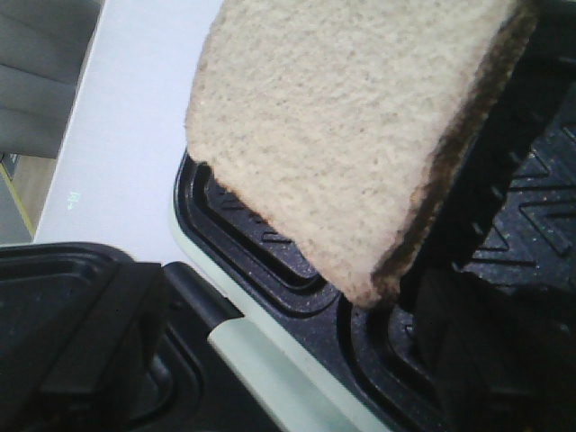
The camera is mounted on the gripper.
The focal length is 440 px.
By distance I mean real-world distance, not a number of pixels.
Euclidean the spot at pixel (492,304)–the spot at pixel (148,382)	127 mm
dist the spot at pixel (425,293) to the spot at pixel (481,87)	61 mm
the spot at pixel (425,293)-the spot at pixel (148,382) closer to camera	the spot at pixel (425,293)
depth of the spot at pixel (1,266)	200 mm
the spot at pixel (311,114) depth from viewpoint	160 mm
the spot at pixel (492,304) distance to camera	92 mm
the spot at pixel (481,87) observed depth	124 mm
